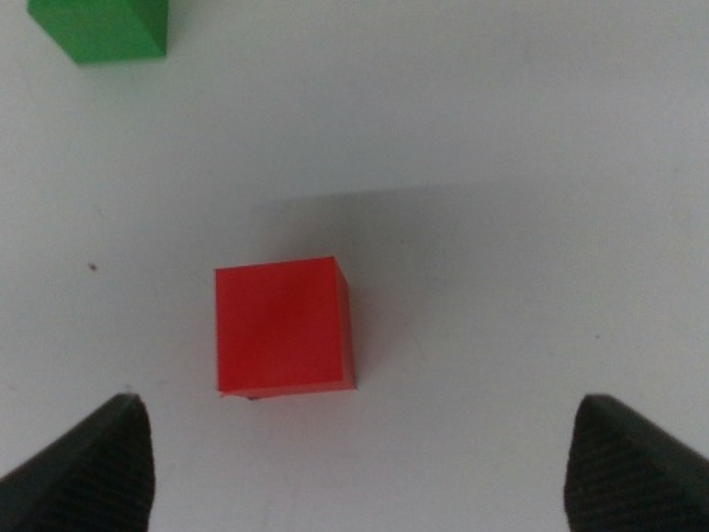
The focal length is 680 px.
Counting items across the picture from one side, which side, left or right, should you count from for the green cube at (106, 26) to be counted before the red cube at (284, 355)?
left
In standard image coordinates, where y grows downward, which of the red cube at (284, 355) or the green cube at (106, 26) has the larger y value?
the red cube
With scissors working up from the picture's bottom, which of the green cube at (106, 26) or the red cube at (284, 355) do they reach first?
the red cube
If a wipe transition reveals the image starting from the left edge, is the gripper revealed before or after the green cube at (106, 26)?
after
